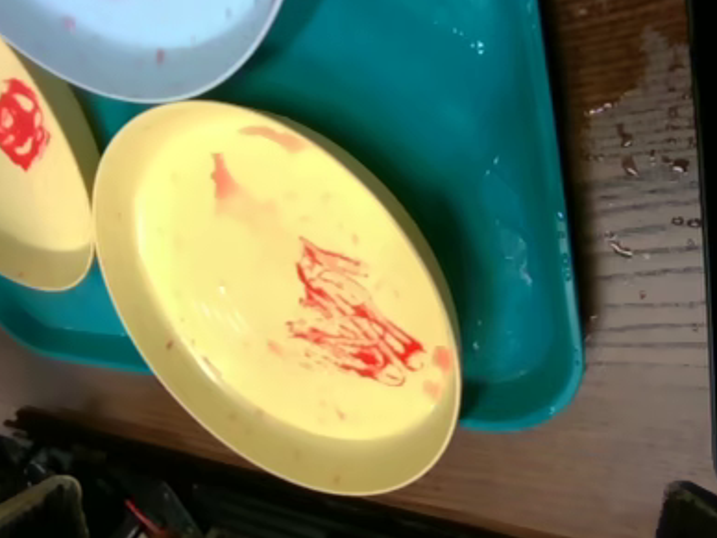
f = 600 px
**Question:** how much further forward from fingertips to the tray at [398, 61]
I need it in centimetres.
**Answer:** 12.5 cm forward.

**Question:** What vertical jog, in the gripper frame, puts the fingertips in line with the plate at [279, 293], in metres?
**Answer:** Move 0.039 m down.

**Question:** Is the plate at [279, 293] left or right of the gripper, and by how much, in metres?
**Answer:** Probably 0.039 m left.

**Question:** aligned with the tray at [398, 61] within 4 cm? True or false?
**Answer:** False

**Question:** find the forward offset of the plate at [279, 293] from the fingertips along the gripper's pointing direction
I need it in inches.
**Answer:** It's 6.6 in.

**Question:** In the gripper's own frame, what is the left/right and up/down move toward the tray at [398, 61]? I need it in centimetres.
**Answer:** The gripper should go 0.9 cm right and 5.9 cm up.

